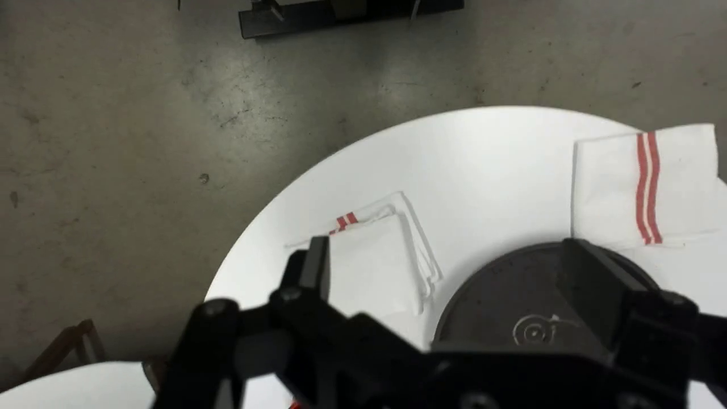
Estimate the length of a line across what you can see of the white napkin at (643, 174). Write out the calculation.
Physical span ≈ 14.7 cm
Edge pixels: (641, 133), (647, 244)
Span in pixels = sqrt((647 - 641)^2 + (244 - 133)^2) = 111 px
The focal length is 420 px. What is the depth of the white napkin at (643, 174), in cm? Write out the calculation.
Distance from the camera = focal length * physical span / span in pixels = 420 * 14.7 / 111 = 55.6 cm
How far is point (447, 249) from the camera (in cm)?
57.0
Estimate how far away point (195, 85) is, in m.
1.224
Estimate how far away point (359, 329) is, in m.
0.094
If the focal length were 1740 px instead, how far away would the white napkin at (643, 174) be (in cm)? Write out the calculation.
Distance from the camera = focal length * physical span / span in pixels = 1740 * 14.7 / 111 = 230.4 cm
